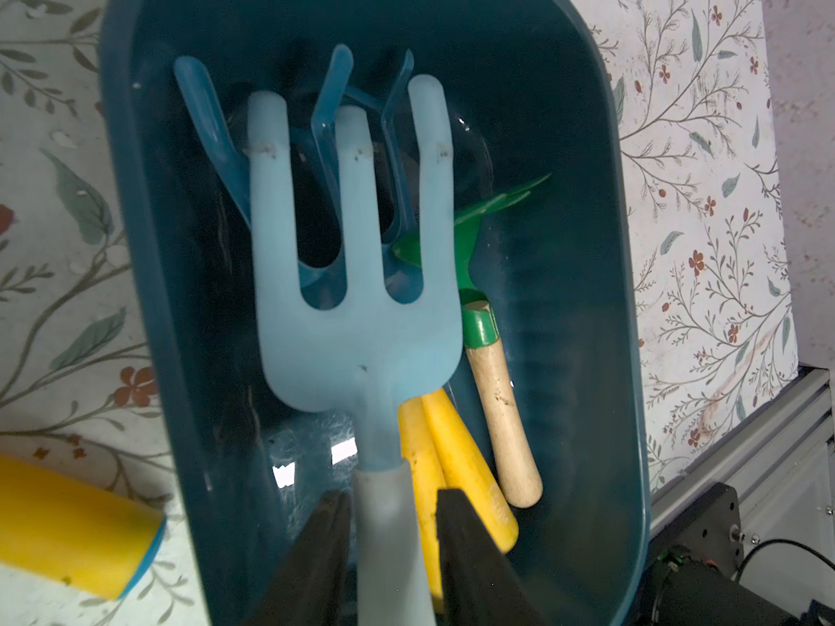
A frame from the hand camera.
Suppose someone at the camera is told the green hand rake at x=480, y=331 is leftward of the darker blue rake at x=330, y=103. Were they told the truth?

No.

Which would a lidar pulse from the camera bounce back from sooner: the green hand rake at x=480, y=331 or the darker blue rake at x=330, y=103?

The darker blue rake.

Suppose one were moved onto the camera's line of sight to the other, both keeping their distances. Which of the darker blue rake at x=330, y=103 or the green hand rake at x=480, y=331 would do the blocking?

The darker blue rake.

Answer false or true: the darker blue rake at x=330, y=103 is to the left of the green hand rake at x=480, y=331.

True.

